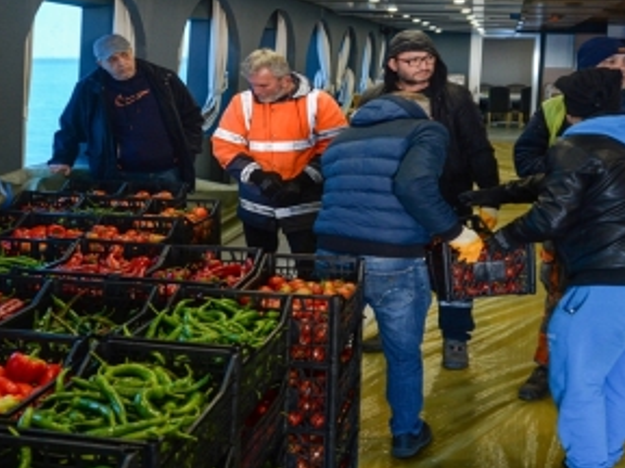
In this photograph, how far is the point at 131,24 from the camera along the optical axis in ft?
24.7

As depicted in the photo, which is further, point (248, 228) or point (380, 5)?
point (380, 5)

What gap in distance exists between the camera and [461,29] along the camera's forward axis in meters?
22.5

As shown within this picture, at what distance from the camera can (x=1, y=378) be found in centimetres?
234

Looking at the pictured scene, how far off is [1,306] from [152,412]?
114 cm

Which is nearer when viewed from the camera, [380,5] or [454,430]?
[454,430]

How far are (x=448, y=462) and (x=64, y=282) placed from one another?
164cm

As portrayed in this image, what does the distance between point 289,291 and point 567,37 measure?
17.8 m

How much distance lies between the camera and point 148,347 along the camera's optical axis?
94.9 inches

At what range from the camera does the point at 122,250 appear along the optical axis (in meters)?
3.71

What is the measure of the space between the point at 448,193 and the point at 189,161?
5.73 feet

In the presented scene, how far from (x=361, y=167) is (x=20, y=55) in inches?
126

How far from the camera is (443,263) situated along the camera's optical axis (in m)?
3.54

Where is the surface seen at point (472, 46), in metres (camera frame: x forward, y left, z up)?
(26.70, -4.59, 5.42)

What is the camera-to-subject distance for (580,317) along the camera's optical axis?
10.2ft

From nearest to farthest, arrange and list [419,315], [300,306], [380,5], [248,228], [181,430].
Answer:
1. [181,430]
2. [300,306]
3. [419,315]
4. [248,228]
5. [380,5]

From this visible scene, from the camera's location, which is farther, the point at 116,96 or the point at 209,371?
the point at 116,96

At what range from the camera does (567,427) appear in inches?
128

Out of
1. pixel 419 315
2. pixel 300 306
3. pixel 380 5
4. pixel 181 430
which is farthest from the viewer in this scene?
pixel 380 5

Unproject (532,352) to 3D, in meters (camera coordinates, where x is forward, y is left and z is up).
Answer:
(4.99, -1.16, -0.62)

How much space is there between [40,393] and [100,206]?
2560 millimetres

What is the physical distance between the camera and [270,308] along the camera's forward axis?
291 centimetres

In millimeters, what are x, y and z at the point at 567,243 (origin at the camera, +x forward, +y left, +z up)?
(3142, -849, -30)
